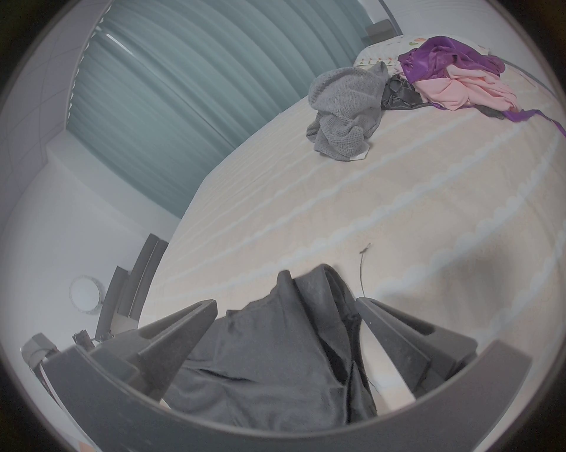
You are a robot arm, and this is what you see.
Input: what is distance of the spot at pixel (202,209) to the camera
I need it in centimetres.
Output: The depth is 66 cm.
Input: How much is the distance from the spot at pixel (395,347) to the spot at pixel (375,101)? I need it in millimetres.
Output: 369 mm or so.
